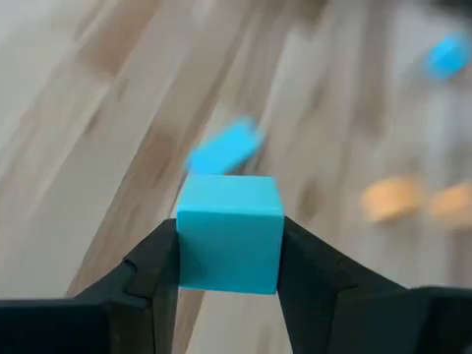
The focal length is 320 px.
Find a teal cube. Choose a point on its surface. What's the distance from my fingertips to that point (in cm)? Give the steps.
Where the fingertips would meet: pixel (224, 235), depth ≈ 11.0 cm
Teal cube: pixel (229, 233), depth ≈ 9.3 cm
Forward = object depth - fingertip depth = 9.3 - 11.0 = -1.7 cm
Right of the fingertips ≈ 0.0 cm
Down from the fingertips ≈ -0.4 cm
Straight-line distance = sqrt(forward^2 + right^2 + down^2) = sqrt((-1.7)^2 + 0.0^2 + (-0.4)^2) = 1.7 cm
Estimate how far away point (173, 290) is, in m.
0.091
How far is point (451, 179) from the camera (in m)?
0.340
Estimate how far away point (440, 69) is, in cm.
39.6
